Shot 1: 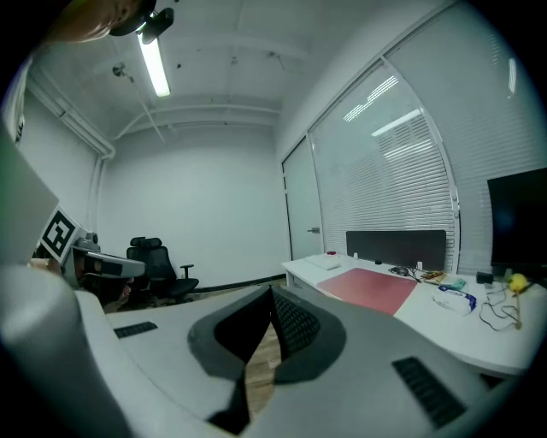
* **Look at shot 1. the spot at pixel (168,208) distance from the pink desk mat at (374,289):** 8.8 ft
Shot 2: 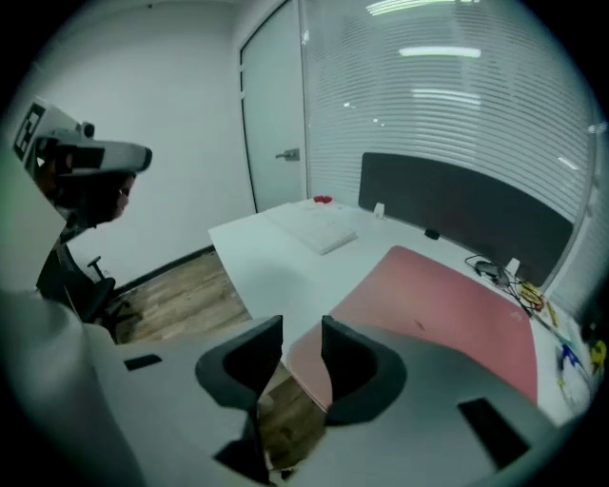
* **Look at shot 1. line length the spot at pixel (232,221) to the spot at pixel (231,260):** 2.2 ft
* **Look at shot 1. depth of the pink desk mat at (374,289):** 1.6 ft
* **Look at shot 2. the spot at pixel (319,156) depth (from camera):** 2.3 ft
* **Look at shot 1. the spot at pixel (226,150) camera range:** 7.2 ft
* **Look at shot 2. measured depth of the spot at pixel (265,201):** 4.4 ft
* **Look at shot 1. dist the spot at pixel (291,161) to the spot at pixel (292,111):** 2.8 ft
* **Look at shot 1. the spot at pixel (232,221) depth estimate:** 7.0 ft
